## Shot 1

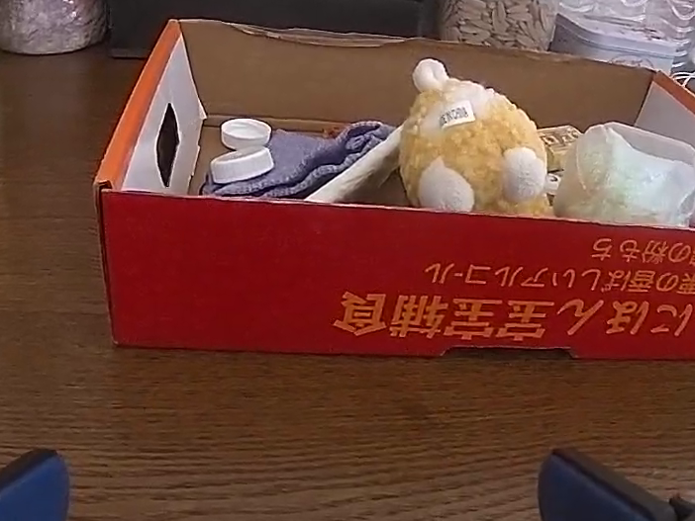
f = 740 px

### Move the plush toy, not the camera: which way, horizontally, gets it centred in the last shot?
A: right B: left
B: left

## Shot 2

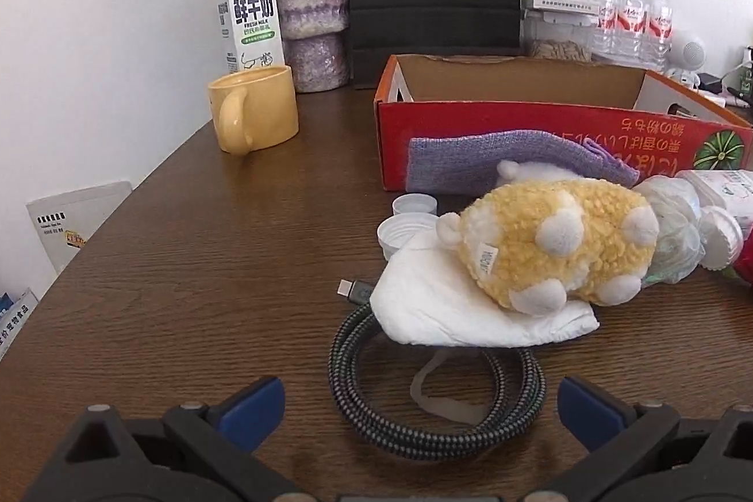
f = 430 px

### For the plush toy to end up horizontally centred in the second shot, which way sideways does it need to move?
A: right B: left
B: left

